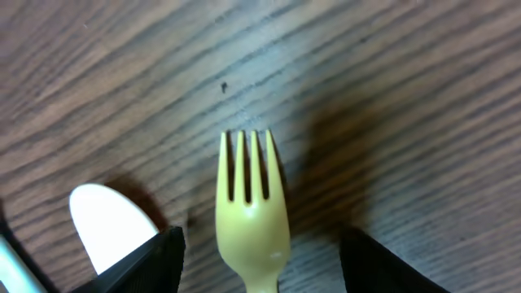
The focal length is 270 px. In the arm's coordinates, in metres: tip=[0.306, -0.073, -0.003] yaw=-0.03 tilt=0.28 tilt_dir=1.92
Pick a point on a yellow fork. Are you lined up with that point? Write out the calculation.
Yellow fork: pixel (251, 220)
Spot straight below the gripper: (257, 242)
Gap right in the picture ≈ -0.002 m
Gap up in the picture ≈ 0.009 m
Picture right, in the arm's axes = (cos(yaw), sin(yaw)) = (cos(-0.03), sin(-0.03)) = (1.000, -0.030)
Picture up, in the arm's axes = (-sin(yaw), cos(yaw)) = (0.030, 1.000)
Move = gap right × picture right + gap up × picture up = -0.002 × (1.000, -0.030) + 0.009 × (0.030, 1.000) = (-0.002, 0.009) m
Goal = tip + move = (0.306, -0.073) + (-0.002, 0.009) = (0.304, -0.064) m
Length of the move = √((-0.002)² + 0.009²) = 0.009 m
Lined up (within 0.02 m)? 0.009 < 0.02, so yes
